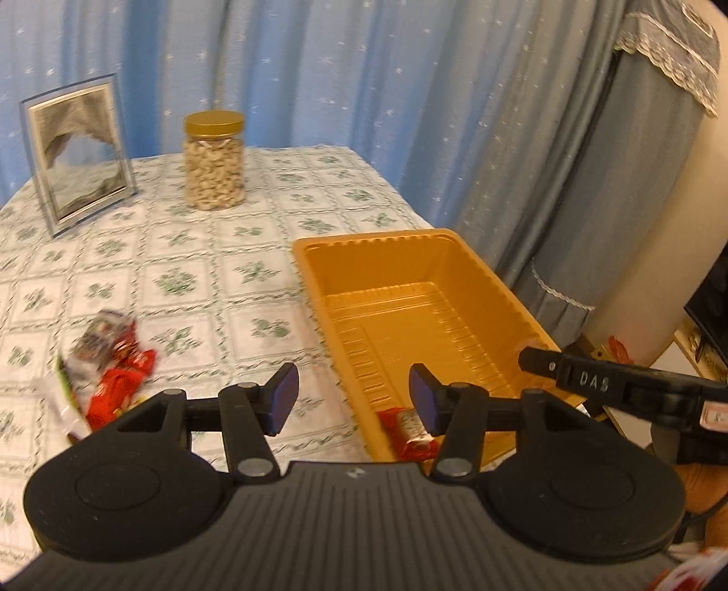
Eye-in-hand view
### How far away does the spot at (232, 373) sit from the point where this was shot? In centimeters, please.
The spot at (232, 373) sits about 29.3 centimeters away.

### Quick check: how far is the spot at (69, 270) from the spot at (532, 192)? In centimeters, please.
Around 140.1 centimeters, point to point.

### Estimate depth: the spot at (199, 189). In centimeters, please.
Roughly 46.4 centimeters.

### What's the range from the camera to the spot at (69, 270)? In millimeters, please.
Estimated at 331 millimeters.

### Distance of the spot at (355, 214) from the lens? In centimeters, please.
Around 53.7 centimeters.

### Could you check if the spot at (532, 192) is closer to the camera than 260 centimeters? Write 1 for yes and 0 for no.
1

